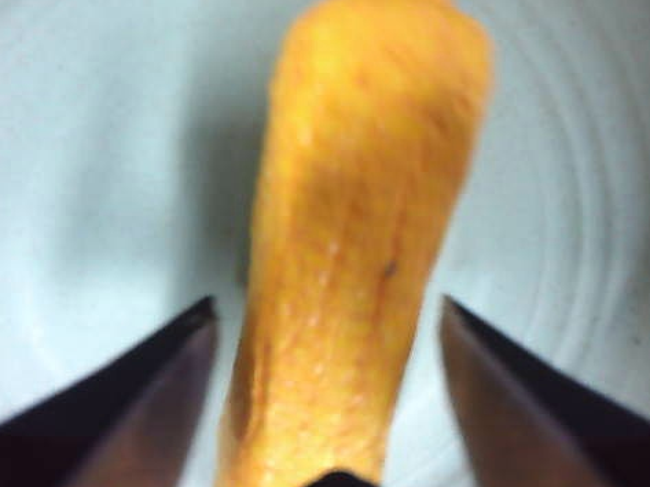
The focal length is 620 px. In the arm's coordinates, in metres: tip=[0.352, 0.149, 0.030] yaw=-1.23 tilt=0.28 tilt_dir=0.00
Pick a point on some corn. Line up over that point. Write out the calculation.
Corn: at (360, 251)
Where the gripper would land: (329, 311)
Gap right in the image ≈ 0.003 m
Gap up in the image ≈ 0.018 m
Image right, in the arm's axes = (cos(yaw), sin(yaw)) = (cos(-1.23), sin(-1.23)) = (0.334, -0.942)
Image up, in the arm's axes = (-sin(yaw), cos(yaw)) = (0.942, 0.334)
Move = gap right × image right + gap up × image up = 0.003 × (0.334, -0.942) + 0.018 × (0.942, 0.334) = (0.018, 0.003) m
Goal = tip + move = (0.352, 0.149) + (0.018, 0.003) = (0.370, 0.152) m
Distance to move = √(0.018² + 0.003²) = 0.018 m
Lined up already (within 0.02 m)? 0.018 < 0.02, so yes
